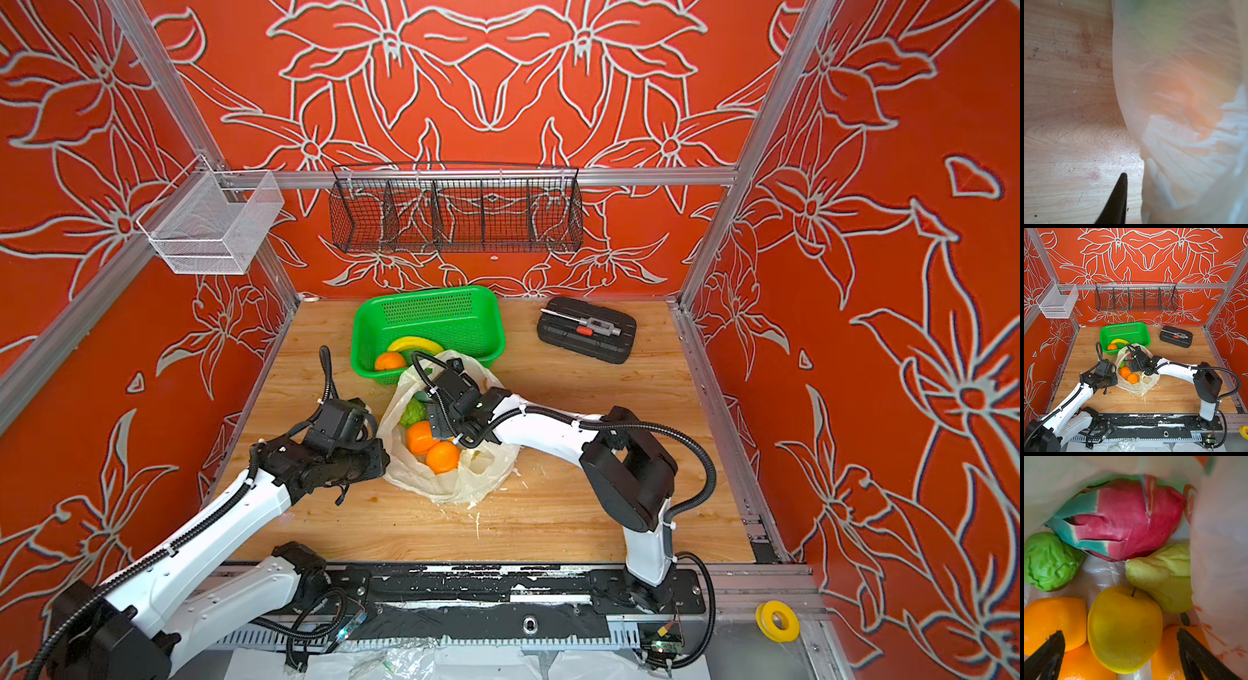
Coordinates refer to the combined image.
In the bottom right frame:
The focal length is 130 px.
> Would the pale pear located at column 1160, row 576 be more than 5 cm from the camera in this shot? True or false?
True.
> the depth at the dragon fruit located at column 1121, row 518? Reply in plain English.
The distance between the lens and the dragon fruit located at column 1121, row 518 is 10.8 cm.
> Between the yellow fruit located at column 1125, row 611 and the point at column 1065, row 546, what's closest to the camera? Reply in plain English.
Depth-wise, of the yellow fruit located at column 1125, row 611 and the point at column 1065, row 546, the nearer is the yellow fruit located at column 1125, row 611.
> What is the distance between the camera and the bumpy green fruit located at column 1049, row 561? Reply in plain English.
Seen from the camera, the bumpy green fruit located at column 1049, row 561 lies at a depth of 12.8 cm.
